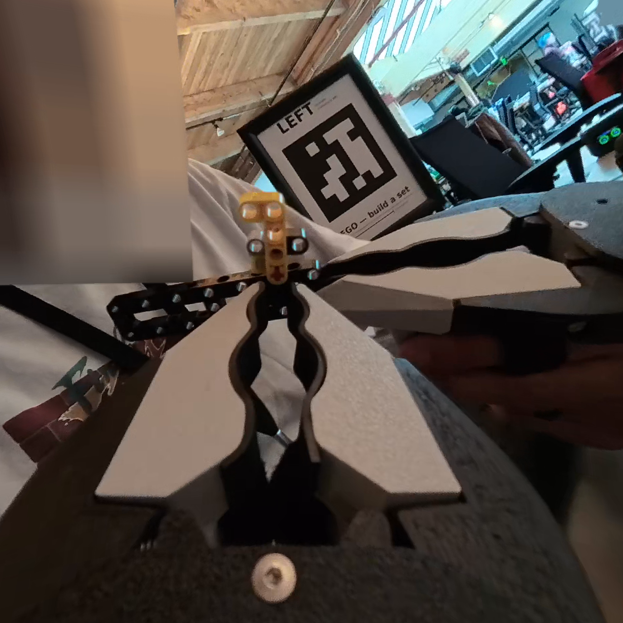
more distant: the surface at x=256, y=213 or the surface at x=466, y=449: surface at x=256, y=213
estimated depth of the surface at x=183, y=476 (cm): 6.4
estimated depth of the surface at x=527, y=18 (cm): 495.7
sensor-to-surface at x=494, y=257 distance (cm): 15.0
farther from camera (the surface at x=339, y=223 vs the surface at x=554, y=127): surface at x=554, y=127
